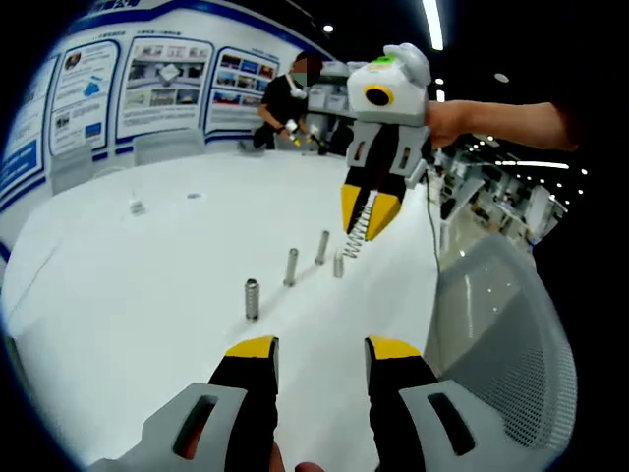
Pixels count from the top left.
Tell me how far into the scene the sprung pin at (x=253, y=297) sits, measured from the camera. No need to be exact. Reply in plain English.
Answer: The distance from the camera to the sprung pin at (x=253, y=297) is 20 cm.
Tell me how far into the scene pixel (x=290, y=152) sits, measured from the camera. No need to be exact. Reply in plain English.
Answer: The distance from the camera to pixel (x=290, y=152) is 142 cm.
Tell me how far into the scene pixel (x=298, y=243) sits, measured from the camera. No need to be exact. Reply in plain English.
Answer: The distance from the camera to pixel (x=298, y=243) is 39 cm.
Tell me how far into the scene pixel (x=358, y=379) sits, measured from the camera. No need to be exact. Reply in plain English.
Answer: The distance from the camera to pixel (x=358, y=379) is 18 cm.
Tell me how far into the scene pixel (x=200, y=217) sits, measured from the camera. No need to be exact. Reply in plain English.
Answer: The distance from the camera to pixel (x=200, y=217) is 39 cm.
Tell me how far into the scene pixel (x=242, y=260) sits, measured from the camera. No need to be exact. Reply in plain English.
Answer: The distance from the camera to pixel (x=242, y=260) is 31 cm.
